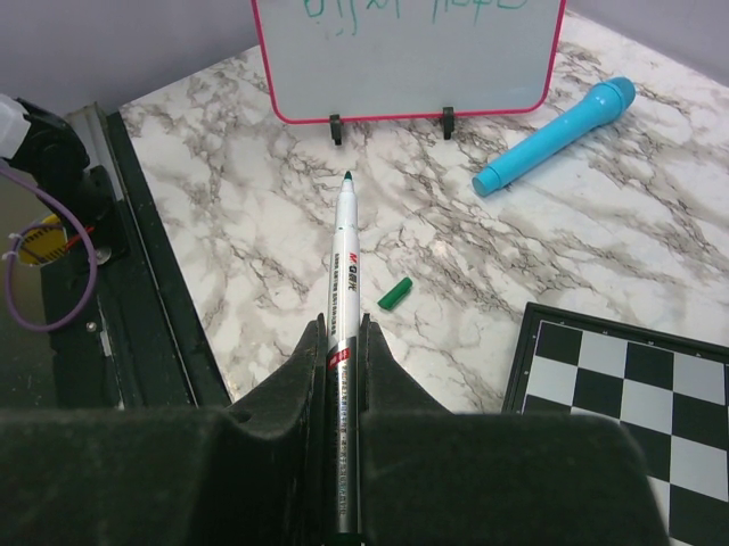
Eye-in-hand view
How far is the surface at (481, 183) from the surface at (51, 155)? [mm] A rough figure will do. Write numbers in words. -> Four hundred eighty-four millimetres
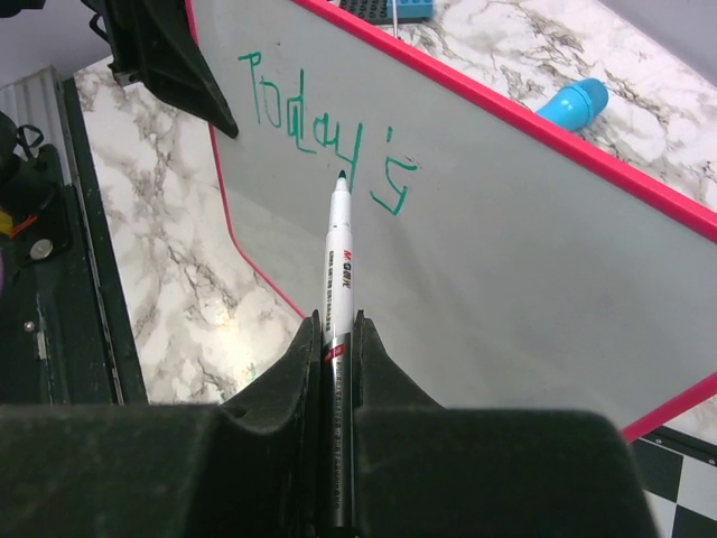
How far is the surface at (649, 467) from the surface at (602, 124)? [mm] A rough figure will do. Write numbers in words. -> Three hundred sixty-three millimetres
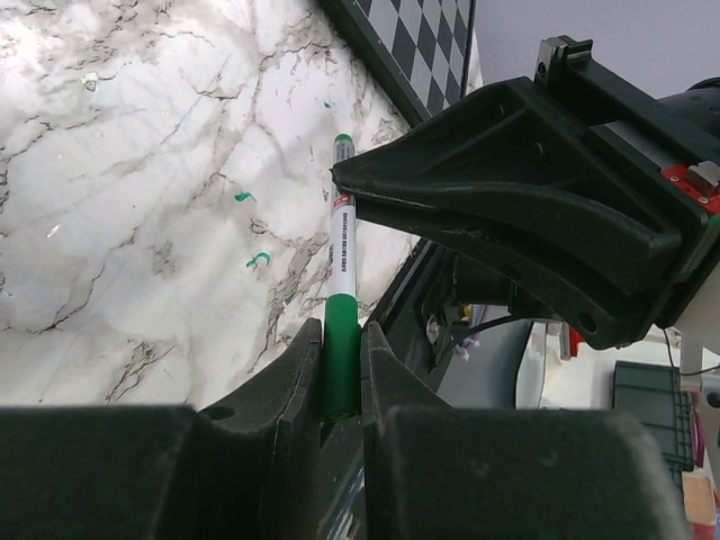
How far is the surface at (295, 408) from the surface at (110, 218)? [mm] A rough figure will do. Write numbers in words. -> One hundred thirty-nine millimetres
